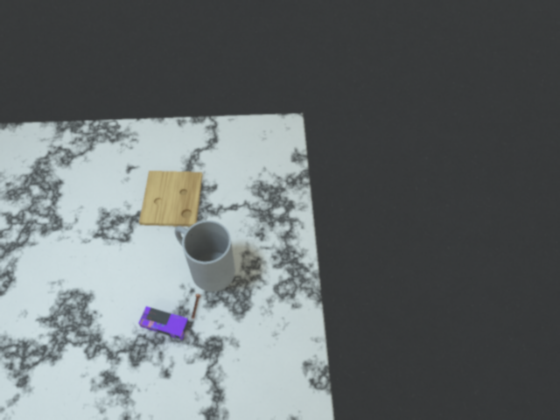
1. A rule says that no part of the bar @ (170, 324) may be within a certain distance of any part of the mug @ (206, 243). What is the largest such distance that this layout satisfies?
0.06 m
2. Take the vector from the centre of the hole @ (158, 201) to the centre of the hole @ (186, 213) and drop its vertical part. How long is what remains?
0.06 m
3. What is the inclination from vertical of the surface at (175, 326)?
90°
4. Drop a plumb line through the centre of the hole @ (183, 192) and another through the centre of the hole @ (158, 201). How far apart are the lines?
0.05 m
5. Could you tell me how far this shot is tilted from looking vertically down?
31°
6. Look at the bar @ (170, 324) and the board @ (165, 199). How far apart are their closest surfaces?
0.16 m
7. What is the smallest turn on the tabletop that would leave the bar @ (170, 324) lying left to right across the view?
17°
